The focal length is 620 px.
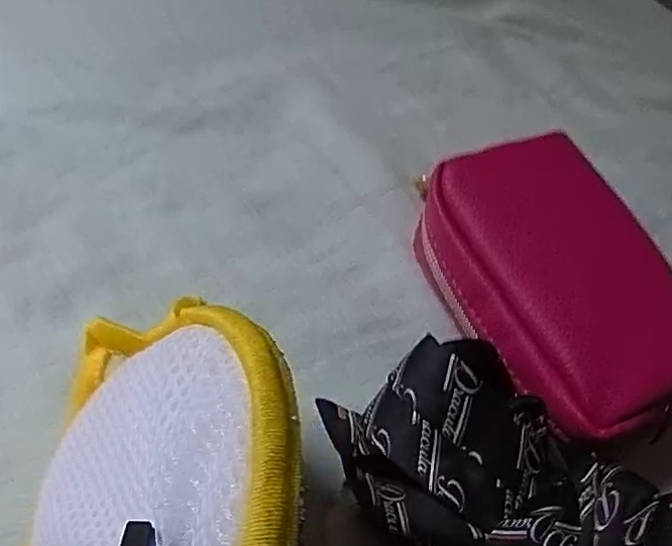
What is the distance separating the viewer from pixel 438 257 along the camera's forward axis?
169 mm

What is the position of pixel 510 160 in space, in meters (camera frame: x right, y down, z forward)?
(0.049, -0.032, 0.169)

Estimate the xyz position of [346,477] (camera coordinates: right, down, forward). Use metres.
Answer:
(0.003, 0.047, 0.138)

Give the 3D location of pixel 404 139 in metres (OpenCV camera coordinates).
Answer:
(0.026, -0.048, 0.222)

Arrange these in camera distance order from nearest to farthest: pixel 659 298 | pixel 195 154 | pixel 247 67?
pixel 659 298
pixel 195 154
pixel 247 67

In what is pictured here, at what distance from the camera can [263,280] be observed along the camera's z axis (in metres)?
0.18

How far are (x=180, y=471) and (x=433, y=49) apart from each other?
0.708 ft

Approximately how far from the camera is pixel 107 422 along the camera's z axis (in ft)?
0.40

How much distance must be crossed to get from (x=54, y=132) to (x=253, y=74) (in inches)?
3.18

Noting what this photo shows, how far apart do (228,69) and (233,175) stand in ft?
0.20

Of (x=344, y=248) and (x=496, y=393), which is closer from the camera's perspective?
(x=496, y=393)

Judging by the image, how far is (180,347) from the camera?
0.12 meters

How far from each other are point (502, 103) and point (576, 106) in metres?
0.04

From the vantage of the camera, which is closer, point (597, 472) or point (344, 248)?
point (597, 472)

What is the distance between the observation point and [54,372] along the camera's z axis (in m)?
0.16

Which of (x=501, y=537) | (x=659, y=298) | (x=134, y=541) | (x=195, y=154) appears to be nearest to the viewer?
(x=134, y=541)

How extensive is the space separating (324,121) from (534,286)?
0.11 meters

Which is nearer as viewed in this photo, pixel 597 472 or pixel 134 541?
pixel 134 541

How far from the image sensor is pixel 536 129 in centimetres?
23.3

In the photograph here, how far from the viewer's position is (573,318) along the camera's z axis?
0.467 feet

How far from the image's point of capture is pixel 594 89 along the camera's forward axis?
0.25m

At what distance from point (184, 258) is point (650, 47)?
0.854 ft

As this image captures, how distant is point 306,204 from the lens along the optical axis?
0.20 metres
